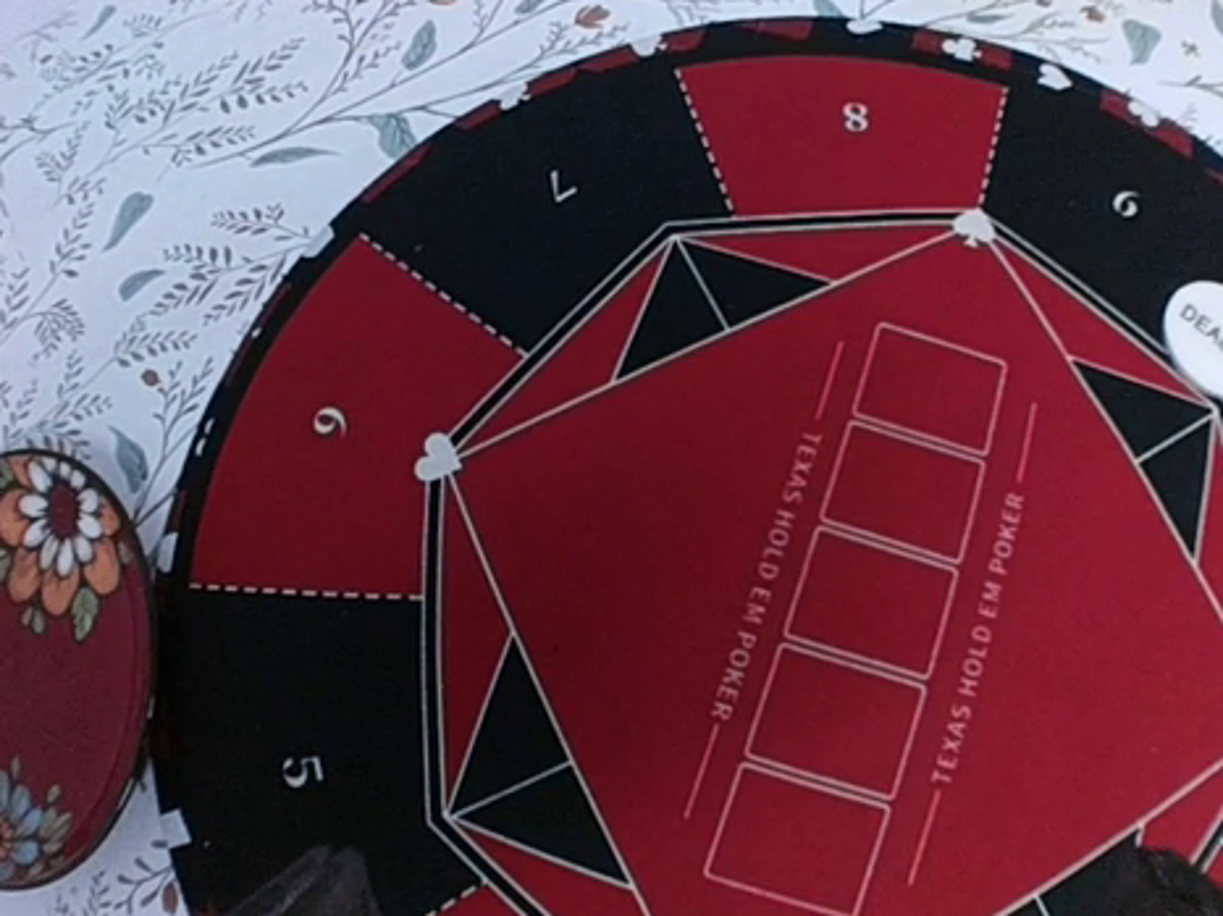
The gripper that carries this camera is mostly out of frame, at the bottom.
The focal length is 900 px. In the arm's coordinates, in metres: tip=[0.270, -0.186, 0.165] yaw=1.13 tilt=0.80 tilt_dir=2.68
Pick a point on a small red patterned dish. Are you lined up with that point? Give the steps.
Small red patterned dish: pixel (30, 625)
Going straight down, the gripper lands at: (729, 829)
Error right in the image ≈ -0.252 m
Error up in the image ≈ 0.046 m
Image right, in the arm's axes = (cos(yaw), sin(yaw)) = (cos(1.13), sin(1.13)) = (0.427, 0.904)
Image up, in the arm's axes = (-sin(yaw), cos(yaw)) = (-0.904, 0.427)
Move = error right × image right + error up × image up = -0.252 × (0.427, 0.904) + 0.046 × (-0.904, 0.427) = (-0.149, -0.208) m
Target = tip + move = (0.270, -0.186) + (-0.149, -0.208) = (0.121, -0.394) m
Distance to move = √((-0.149)² + (-0.208)²) = 0.256 m
Lined up (within 0.02 m)? 0.256 ≥ 0.02, so no
